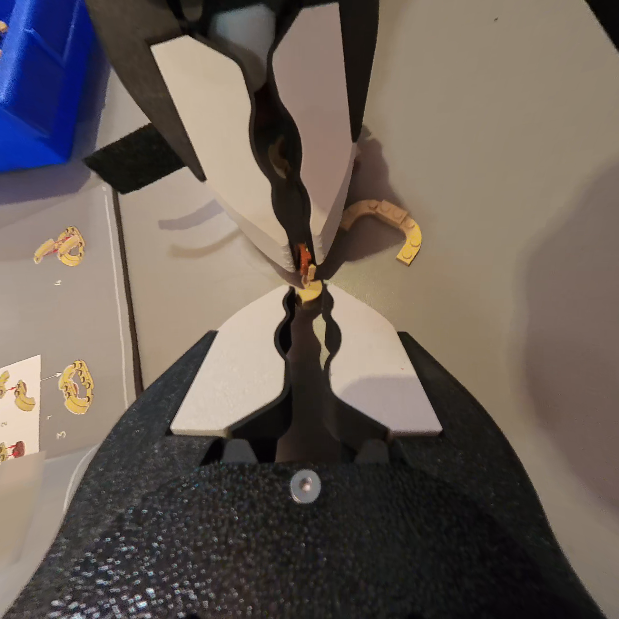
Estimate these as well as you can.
How far is point (424, 245) from where the picture was taken, in centimeters?
=> 14.4 centimetres
How far does the camera sit from point (261, 363), in centimeters?
=> 8.1 centimetres
Which would the camera see as farther away: point (140, 380) or point (287, 397)?
=> point (140, 380)
What's the distance to point (80, 212) from the camera position, in centimeters?
=> 19.1 centimetres
Checking: how far is point (143, 29) from my camera right now, in centimeters?
=> 8.3 centimetres
What's the range from the camera to point (215, 450), in centimeters?
=> 6.1 centimetres
